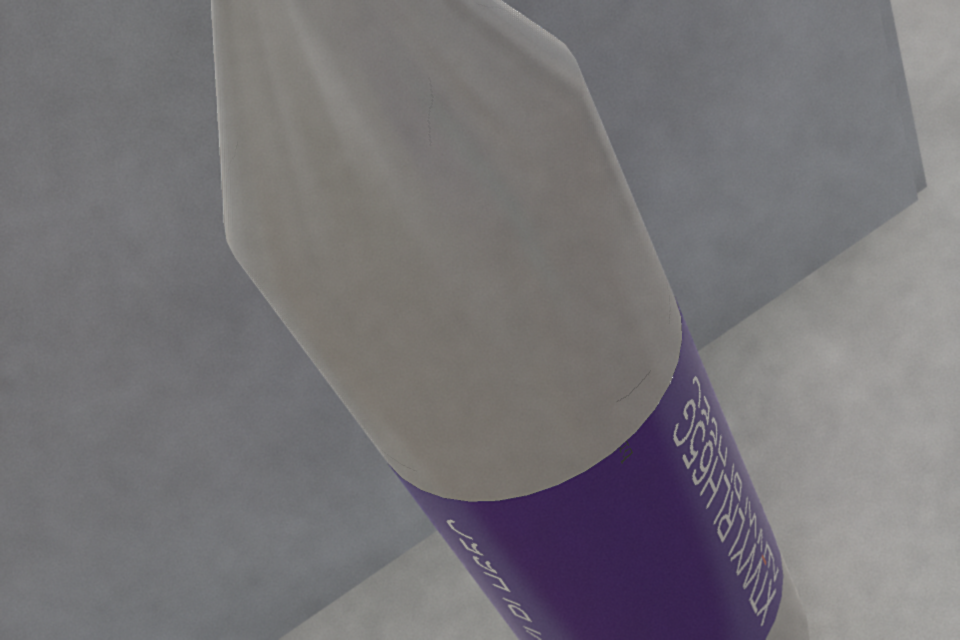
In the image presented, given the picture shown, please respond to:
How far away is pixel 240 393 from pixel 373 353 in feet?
0.58

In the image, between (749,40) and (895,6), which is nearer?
(749,40)

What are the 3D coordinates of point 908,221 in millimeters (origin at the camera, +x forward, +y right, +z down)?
(513, 183, -42)

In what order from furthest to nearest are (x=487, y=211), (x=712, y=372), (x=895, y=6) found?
(x=895, y=6) > (x=712, y=372) > (x=487, y=211)

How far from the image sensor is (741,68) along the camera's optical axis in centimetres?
44.1

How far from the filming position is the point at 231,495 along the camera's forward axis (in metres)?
0.45

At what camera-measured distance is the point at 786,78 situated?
1.486 ft

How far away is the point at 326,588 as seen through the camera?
49.0cm

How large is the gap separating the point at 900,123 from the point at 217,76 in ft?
1.09

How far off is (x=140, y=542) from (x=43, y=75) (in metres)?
0.18

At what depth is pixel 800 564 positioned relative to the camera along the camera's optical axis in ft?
1.39

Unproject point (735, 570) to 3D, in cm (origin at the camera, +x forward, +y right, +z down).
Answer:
(34.1, 7.2, 7.1)

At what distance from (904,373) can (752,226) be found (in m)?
0.08

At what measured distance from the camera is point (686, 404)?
304 millimetres

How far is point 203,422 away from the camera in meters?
0.42

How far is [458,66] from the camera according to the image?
235 millimetres

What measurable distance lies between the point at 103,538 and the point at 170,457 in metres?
0.04

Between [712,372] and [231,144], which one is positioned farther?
[712,372]

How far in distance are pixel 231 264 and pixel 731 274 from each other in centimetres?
21.0

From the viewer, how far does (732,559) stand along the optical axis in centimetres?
33.8

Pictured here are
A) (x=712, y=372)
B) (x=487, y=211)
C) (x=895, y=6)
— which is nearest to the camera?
(x=487, y=211)

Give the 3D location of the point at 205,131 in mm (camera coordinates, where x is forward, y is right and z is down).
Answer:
(367, -84, -58)
